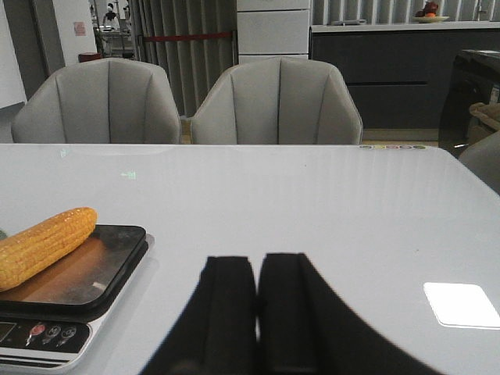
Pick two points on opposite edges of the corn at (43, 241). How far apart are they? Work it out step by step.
True size ≈ 4.3 cm
Endpoints: (36, 225), (53, 262)
Apparent size = √((53 − 36)² + (262 − 225)²) = 41 px
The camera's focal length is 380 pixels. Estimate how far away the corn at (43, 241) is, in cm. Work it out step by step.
Depth = focal length × true size / apparent size = 380 × 4.3 / 41 = 39.9 cm
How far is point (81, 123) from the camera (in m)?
1.18
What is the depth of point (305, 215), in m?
0.56
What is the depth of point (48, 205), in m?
0.62
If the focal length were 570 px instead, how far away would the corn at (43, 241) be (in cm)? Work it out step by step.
Depth = focal length × true size / apparent size = 570 × 4.3 / 41 = 59.8 cm
